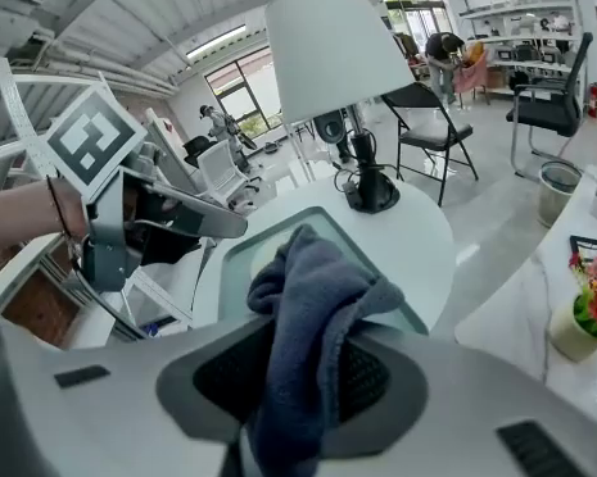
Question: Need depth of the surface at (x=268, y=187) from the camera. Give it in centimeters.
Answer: 266.6

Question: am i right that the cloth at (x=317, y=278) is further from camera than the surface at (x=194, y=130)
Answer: no

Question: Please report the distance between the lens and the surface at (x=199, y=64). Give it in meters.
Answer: 3.039

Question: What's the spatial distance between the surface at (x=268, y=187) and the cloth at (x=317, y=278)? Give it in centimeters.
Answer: 270.8

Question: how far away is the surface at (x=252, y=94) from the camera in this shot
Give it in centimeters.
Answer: 358.3

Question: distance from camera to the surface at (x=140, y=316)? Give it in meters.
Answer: 1.197

